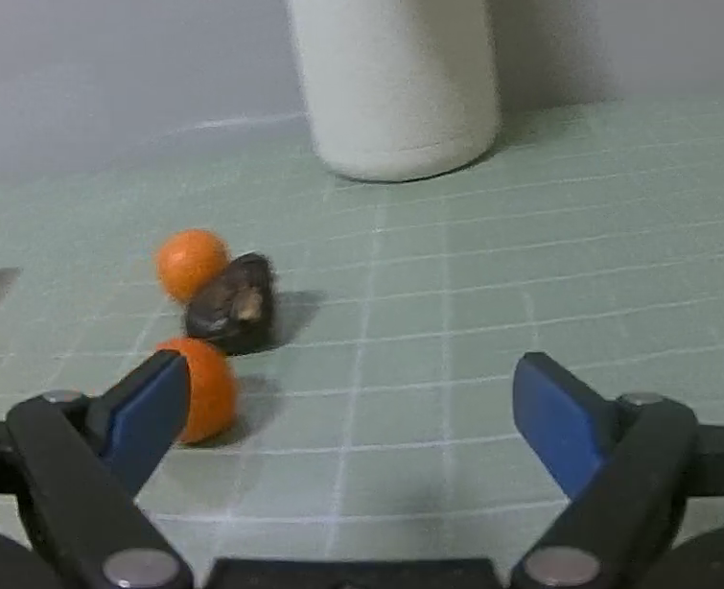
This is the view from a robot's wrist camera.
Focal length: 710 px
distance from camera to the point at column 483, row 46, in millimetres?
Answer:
about 431 millimetres
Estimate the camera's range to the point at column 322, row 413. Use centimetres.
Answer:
about 27.5 centimetres
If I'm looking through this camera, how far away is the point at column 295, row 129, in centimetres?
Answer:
about 57.2 centimetres
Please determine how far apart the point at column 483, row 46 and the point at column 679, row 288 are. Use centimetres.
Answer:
about 21.5 centimetres
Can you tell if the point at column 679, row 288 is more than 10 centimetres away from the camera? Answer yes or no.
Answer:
yes
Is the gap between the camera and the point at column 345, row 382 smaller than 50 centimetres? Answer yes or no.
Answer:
yes
